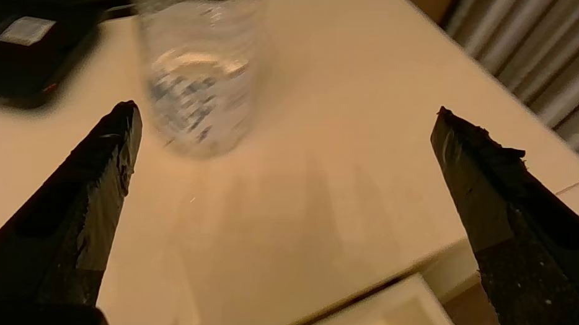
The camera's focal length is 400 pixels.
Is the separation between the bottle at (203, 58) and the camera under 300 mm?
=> Yes.
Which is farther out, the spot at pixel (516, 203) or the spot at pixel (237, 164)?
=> spot at pixel (237, 164)
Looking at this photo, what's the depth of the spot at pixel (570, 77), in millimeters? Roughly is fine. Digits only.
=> 613
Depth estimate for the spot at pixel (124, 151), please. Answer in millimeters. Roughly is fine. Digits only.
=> 103
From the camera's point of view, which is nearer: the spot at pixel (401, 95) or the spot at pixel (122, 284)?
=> spot at pixel (122, 284)
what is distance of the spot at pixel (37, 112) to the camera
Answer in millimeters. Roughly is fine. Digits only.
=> 258
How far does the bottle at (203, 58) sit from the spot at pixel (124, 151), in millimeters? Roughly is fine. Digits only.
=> 108
